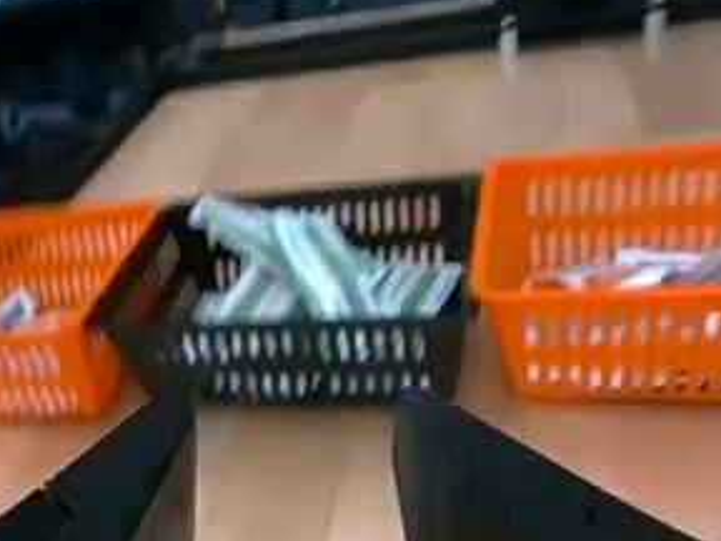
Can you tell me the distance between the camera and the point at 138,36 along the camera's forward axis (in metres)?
1.94

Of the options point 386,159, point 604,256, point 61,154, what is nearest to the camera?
point 604,256

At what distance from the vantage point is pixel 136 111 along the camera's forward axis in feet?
2.22

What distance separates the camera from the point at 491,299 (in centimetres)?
28.7

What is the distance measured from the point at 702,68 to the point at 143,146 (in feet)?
1.27

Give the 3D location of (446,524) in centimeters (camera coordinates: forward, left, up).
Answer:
(8.8, -0.9, -2.7)

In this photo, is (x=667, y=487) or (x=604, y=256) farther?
(x=604, y=256)

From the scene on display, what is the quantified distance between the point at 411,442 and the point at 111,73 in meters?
2.06

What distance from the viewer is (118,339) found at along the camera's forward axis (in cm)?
31.2

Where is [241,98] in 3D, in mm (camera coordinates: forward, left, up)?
(661, 99, 140)

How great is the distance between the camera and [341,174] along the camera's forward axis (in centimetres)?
50.1

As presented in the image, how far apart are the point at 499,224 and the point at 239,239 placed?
11.5 cm

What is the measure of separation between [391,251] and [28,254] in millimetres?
191

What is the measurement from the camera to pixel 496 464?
8.2cm

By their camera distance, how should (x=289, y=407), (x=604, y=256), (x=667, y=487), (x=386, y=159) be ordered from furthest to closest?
1. (x=386, y=159)
2. (x=604, y=256)
3. (x=289, y=407)
4. (x=667, y=487)

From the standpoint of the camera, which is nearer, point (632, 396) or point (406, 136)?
point (632, 396)

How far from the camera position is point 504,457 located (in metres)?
0.09

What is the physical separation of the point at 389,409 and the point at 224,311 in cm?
8.5

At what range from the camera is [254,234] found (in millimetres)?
369

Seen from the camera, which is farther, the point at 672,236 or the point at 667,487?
the point at 672,236

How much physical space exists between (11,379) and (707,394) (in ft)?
0.86

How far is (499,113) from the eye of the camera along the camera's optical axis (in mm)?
545

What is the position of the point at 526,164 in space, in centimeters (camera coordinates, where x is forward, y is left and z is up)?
(37.0, -7.0, 4.6)
